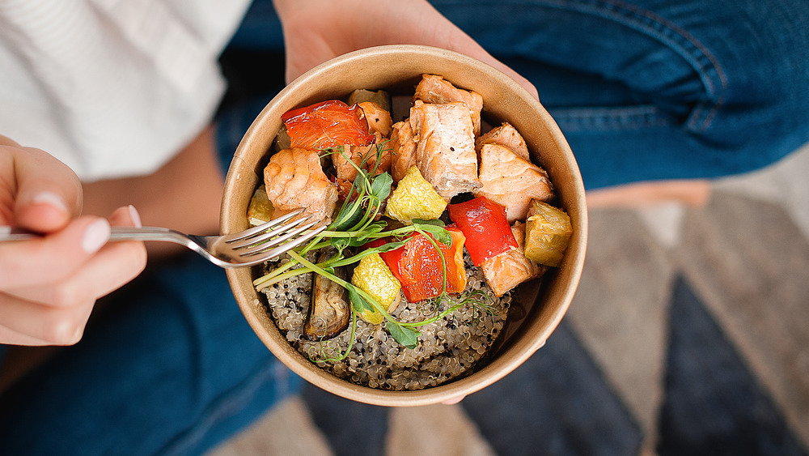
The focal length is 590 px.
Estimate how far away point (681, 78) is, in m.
0.37
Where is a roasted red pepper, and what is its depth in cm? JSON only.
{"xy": [327, 125], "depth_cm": 24.6}
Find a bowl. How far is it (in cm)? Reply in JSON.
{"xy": [498, 107], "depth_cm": 26.7}
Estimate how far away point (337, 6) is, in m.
0.30
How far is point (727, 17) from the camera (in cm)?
36.5
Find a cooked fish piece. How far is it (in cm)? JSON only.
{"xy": [445, 147], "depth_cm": 25.1}
